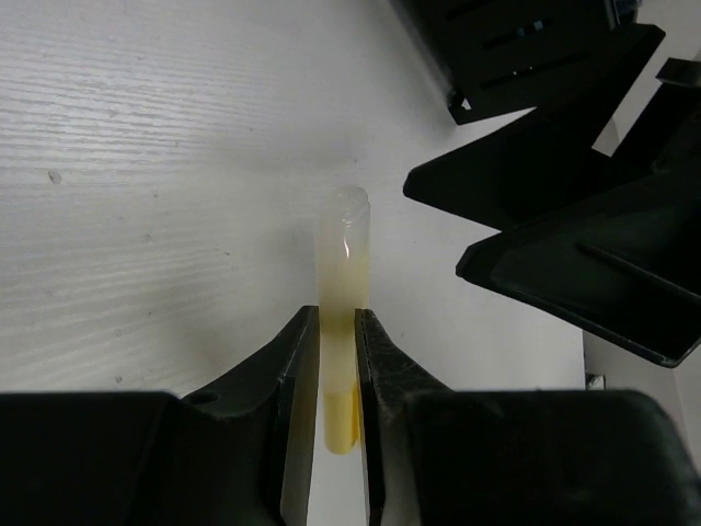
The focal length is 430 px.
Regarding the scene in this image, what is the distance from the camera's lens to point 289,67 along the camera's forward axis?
244mm

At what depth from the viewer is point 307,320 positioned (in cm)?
12.7

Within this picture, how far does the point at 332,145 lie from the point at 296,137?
29 millimetres

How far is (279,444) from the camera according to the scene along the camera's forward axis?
2.71 inches

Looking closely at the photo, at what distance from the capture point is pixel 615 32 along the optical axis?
18.9 centimetres

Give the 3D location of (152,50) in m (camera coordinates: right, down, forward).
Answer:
(-0.089, -0.097, 0.188)

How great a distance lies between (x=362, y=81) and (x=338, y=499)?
27.5 centimetres

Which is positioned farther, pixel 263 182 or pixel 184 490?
pixel 263 182

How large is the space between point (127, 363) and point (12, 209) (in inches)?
2.85

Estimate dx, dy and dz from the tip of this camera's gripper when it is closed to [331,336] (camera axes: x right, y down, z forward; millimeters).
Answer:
(-2, 7, 1)

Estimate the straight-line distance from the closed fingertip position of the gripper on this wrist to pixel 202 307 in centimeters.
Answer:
8.7

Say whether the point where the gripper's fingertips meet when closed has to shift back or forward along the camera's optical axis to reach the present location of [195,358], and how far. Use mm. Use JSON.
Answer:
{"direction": "forward", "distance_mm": 53}

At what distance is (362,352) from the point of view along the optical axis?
0.102m

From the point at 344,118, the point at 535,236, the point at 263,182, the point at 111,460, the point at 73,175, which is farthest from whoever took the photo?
the point at 344,118

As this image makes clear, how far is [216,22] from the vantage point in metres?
0.210

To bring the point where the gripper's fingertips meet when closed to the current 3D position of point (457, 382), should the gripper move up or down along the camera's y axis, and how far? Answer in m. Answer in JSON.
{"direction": "down", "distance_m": 0.084}

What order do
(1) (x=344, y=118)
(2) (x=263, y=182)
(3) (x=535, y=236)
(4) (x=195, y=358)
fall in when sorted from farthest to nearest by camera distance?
(1) (x=344, y=118), (2) (x=263, y=182), (4) (x=195, y=358), (3) (x=535, y=236)

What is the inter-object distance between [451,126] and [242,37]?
0.690ft

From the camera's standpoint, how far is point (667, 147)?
0.523 feet

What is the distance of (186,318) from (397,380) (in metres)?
0.145

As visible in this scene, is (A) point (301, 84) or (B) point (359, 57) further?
(B) point (359, 57)

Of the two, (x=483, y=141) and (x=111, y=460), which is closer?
(x=111, y=460)

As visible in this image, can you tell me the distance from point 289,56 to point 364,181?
0.089 m

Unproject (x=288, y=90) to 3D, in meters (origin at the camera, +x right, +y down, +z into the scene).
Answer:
(-0.037, -0.102, 0.243)

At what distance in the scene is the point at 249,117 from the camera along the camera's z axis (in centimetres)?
22.4

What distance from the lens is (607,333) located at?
138 mm

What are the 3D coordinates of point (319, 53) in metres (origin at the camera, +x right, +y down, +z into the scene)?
(-0.021, -0.132, 0.260)
